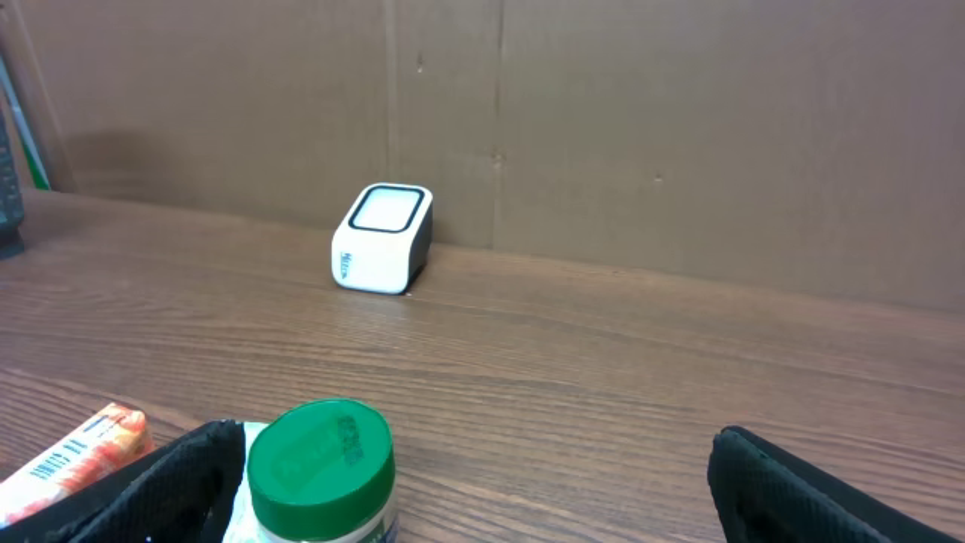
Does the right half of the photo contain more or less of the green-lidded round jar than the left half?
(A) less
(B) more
A
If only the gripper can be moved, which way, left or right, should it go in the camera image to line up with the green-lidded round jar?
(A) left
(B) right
A
